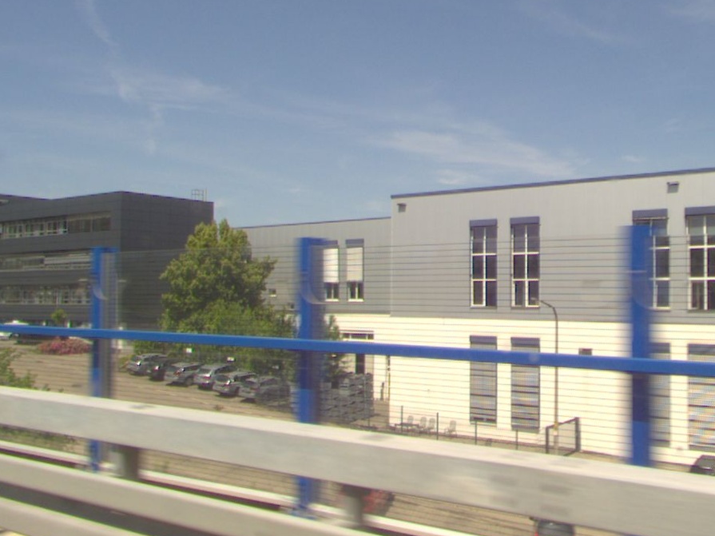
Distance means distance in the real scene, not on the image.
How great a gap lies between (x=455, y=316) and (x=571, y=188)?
1114cm

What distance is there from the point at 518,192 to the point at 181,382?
28.7m

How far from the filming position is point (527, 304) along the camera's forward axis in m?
46.8

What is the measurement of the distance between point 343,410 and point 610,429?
20.7 m

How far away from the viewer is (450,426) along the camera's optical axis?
165 feet

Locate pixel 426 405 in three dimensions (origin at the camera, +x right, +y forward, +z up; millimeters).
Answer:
(4593, 51483, -8685)

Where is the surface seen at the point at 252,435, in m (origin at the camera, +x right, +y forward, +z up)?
(-5.65, 44.66, -8.88)

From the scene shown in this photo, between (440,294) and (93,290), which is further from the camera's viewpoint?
(440,294)

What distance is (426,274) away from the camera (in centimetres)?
5181

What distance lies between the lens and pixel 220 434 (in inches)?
1748

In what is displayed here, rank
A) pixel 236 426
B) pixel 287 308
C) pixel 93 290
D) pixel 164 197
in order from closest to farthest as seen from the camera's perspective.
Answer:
1. pixel 93 290
2. pixel 236 426
3. pixel 287 308
4. pixel 164 197

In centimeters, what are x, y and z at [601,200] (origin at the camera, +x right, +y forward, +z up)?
(1394, 4355, 372)

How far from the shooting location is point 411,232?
2079 inches

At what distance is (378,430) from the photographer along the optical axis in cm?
4679

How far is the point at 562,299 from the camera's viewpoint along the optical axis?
4508cm

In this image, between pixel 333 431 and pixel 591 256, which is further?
pixel 333 431

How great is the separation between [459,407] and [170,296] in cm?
2977

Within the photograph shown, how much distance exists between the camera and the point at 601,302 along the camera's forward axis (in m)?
43.4

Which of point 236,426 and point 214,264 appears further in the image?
point 214,264

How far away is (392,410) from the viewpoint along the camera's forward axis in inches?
2099

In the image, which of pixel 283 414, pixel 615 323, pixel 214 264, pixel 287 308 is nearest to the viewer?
pixel 615 323

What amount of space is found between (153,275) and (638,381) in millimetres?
76882

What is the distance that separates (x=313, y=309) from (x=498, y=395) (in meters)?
44.8
